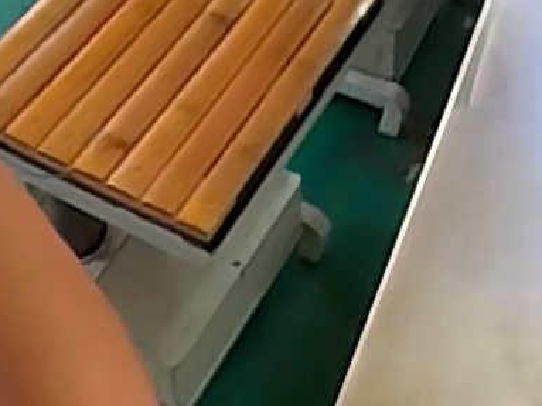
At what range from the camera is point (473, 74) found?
0.639 meters

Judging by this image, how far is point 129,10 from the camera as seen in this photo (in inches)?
40.10

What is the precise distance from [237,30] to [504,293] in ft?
1.739

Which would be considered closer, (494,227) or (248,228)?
(494,227)

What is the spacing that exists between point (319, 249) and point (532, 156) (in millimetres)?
855

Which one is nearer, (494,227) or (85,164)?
(494,227)

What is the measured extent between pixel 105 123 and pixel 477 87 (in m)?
0.416

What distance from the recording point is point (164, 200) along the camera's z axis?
86.9cm

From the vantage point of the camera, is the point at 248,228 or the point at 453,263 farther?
the point at 248,228

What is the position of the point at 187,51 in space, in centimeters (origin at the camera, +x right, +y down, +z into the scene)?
(-8.0, -14.6, 100.0)

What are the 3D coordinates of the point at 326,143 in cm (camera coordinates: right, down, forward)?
(8.7, -9.4, 165.8)

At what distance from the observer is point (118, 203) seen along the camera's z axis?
0.884m

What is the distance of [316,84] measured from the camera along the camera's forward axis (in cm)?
96.8

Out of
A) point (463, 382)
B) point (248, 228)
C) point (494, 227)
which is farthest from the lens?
point (248, 228)

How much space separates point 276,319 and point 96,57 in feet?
1.987

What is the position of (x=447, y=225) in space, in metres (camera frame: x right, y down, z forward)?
(0.095, 0.012, 0.566)

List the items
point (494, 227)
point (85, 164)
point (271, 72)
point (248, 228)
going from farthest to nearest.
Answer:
point (248, 228), point (271, 72), point (85, 164), point (494, 227)

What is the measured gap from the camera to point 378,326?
0.514 metres

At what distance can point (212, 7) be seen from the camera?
1.006 m

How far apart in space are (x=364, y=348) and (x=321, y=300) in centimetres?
100.3

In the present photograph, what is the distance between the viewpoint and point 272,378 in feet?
5.010

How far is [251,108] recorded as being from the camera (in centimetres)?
96.2

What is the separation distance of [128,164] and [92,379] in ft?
1.782
